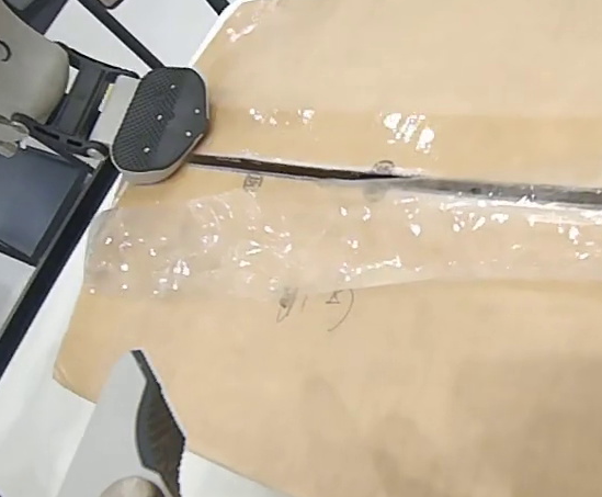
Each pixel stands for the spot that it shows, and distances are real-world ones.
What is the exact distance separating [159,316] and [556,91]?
0.195 m

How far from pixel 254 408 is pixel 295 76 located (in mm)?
166

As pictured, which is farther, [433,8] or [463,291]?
[433,8]

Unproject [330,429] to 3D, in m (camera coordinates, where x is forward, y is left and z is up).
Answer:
(0.187, -0.009, -0.066)

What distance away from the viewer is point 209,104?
0.310 metres

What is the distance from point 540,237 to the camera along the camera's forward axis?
0.561 ft

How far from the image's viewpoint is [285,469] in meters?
0.190

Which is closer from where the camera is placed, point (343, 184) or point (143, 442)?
point (143, 442)

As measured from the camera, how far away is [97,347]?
0.269 meters

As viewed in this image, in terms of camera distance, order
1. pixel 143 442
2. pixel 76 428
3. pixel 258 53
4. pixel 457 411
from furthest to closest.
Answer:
pixel 76 428 → pixel 258 53 → pixel 457 411 → pixel 143 442

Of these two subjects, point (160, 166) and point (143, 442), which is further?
point (160, 166)

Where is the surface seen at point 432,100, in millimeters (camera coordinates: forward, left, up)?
(225, -54, 61)

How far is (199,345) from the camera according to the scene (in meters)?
0.238

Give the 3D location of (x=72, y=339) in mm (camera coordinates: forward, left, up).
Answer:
(280, 107, -46)

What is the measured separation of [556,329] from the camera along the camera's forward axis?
0.507 ft

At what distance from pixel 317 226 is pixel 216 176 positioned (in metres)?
0.069

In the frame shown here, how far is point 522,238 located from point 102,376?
0.631ft

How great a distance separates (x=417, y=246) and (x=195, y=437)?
0.374 ft

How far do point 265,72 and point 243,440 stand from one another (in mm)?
188

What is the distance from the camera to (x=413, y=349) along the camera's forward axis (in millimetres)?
182

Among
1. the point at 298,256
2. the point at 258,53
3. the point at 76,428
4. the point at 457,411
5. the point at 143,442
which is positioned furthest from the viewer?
the point at 76,428

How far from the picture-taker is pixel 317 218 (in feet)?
0.759

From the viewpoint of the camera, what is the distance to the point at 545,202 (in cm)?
17.5
